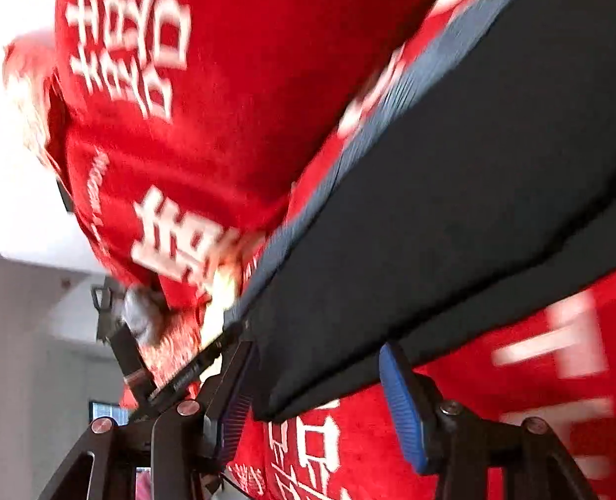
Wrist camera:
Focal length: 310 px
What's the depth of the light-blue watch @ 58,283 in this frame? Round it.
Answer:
I can't tell, because I don't see any light-blue watch.
Point to a red blanket, then give the depth in cm.
Answer:
225,82, 33 cm
What's the z-distance of the pants @ 473,181 from the camera? Round it.
Answer:
12 cm
